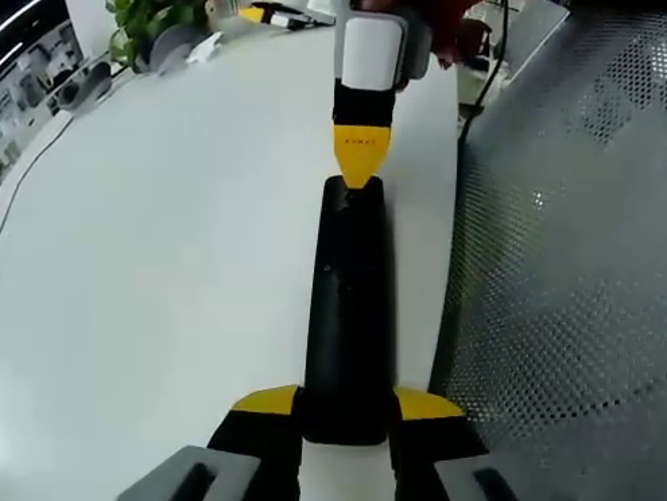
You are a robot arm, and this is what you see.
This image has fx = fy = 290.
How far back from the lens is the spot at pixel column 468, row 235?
The spot at pixel column 468, row 235 sits about 6.5 in away.
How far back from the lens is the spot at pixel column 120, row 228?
The spot at pixel column 120, row 228 sits about 7.6 in away.
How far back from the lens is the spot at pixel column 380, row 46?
The spot at pixel column 380, row 46 sits about 3.3 in away.
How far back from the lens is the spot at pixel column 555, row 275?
The spot at pixel column 555, row 275 sits about 4.0 in away.
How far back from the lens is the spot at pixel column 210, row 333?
The spot at pixel column 210, row 333 sits about 5.7 in away.
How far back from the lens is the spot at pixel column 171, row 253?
The spot at pixel column 171, row 253 sits about 6.9 in away.
